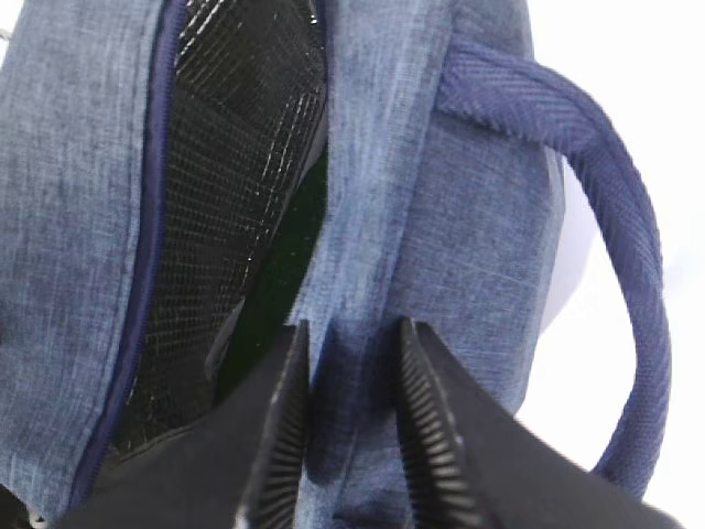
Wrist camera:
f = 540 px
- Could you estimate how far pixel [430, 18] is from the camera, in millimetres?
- It's roughly 111 millimetres from the lens.
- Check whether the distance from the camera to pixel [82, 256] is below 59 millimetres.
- no
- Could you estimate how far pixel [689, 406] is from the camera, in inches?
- The camera is 9.0 inches from pixel [689, 406].
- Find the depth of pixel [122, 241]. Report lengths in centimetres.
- Maybe 14.5 centimetres.
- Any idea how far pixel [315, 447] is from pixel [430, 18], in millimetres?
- Best guess: 91 millimetres.
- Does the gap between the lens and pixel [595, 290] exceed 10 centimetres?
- yes
